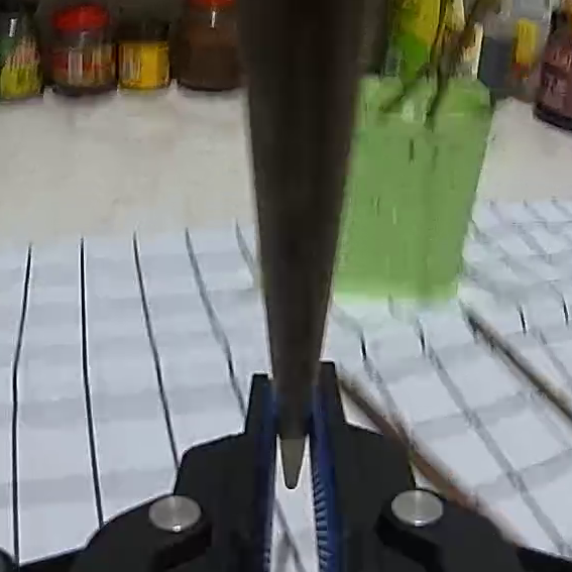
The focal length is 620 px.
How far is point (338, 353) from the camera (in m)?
0.356
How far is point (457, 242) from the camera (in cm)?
39.8
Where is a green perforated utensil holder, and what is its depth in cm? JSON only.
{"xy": [413, 169], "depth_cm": 36.7}
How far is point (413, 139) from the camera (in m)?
0.356
